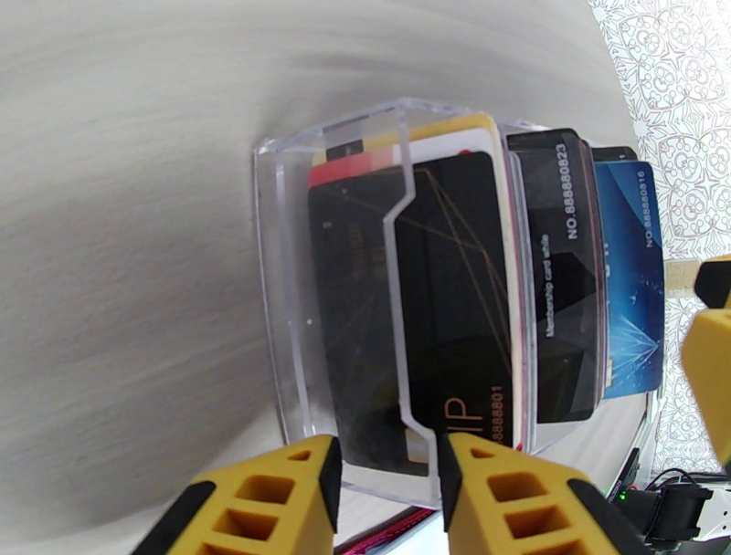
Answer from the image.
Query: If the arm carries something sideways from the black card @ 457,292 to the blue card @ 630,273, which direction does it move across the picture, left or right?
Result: Right
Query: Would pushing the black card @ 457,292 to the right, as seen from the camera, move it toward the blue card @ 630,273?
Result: Yes
